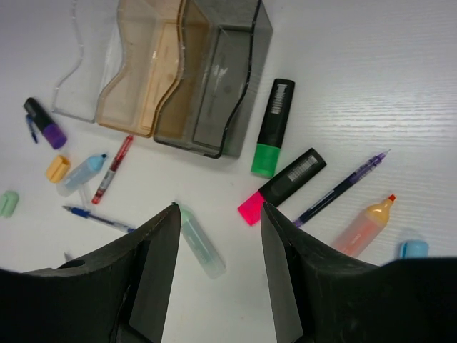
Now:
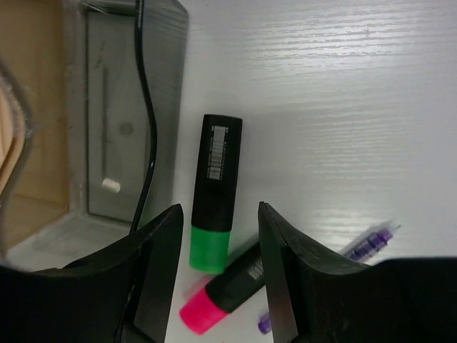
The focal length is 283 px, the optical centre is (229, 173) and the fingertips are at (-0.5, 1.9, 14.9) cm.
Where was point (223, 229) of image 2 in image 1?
[276, 145]
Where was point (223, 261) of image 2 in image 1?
[273, 167]
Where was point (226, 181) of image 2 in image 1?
[282, 115]
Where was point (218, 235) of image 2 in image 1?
[272, 148]
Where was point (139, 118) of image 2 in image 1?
[236, 84]
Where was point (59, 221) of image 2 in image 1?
[172, 146]
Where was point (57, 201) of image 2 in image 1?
[174, 132]
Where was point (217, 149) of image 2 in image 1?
[279, 96]
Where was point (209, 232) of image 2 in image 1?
[267, 146]
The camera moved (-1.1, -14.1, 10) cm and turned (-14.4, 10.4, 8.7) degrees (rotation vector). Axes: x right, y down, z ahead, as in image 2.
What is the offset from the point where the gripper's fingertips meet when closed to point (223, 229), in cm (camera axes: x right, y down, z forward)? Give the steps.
In image 1: (276, 145)
Lens distortion: small
Without the rotation = (276, 145) rotated by (14.4, -10.4, -8.7) degrees = (215, 67)
Parallax in y = 67 - 229 = -162 px
Pixels from centre = 67 - 173 = -106 px
Depth = (focal length * move down - pixels from centre * move ahead) / parallax = (283 * (-14.1) - (-106) * 10) / (-162) = (-3990.3 - (-1060)) / (-162) = -2930.3 / (-162) = 18.1 cm
Right of the camera = (x - centre x) * depth / focal length = (223 - 229) * 18.1 / 283 = -0.4 cm
Down from the camera = (y - centre y) * depth / focal length = (229 - 173) * 18.1 / 283 = 3.6 cm
From the fingertips = (right, down, depth) - fingertips = (-0.4, 3.6, 18.1) - (-0.5, 1.9, 14.9) = (0.1, 1.7, 3.2) cm
Between the fingers? no
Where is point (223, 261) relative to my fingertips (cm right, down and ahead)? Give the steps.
In image 1: (273, 167)
Lens distortion: small
Without the rotation = (273, 167) rotated by (14.4, -10.4, -8.7) degrees = (215, 92)
Parallax in y = 92 - 261 = -169 px
Pixels from centre = 92 - 173 = -81 px
Depth = (focal length * move down - pixels from centre * move ahead) / parallax = (283 * (-14.1) - (-81) * 10) / (-169) = (-3990.3 - (-810)) / (-169) = -3180.3 / (-169) = 18.8 cm
Right of the camera = (x - centre x) * depth / focal length = (223 - 229) * 18.8 / 283 = -0.4 cm
Down from the camera = (y - centre y) * depth / focal length = (261 - 173) * 18.8 / 283 = 5.8 cm
From the fingertips = (right, down, depth) - fingertips = (-0.4, 5.8, 18.8) - (-0.5, 1.9, 14.9) = (0.1, 3.9, 3.9) cm
Between the fingers? no
